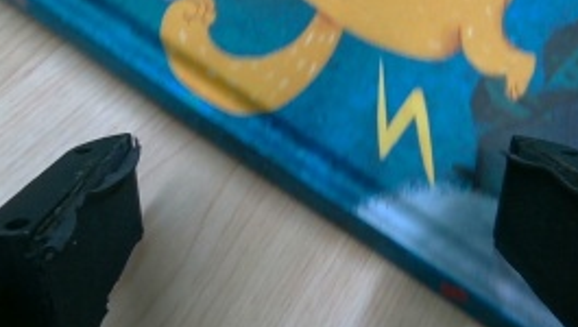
(1) Distance from camera to the point at (542,86): does it exceed 8 in? Yes or no?
Solution: No
(2) Measure the straight-line distance from the point at (232,81) to the book @ (435,44).
Solution: 1.7 in
(3) How far is the book @ (435,44) from where the picture was taken?
Solution: 4.0 in
(4) Measure the point at (380,97) to the point at (542,86), straight line.
Solution: 1.4 in
(5) Distance of the point at (343,168) relative to the point at (247,251)?
Solution: 1.1 in
(6) Which is nearest the camera out of the point at (546,216) and the point at (232,81)?
Solution: The point at (546,216)
(7) dist the point at (437,160) to the point at (546,216)?
Solution: 1.0 in
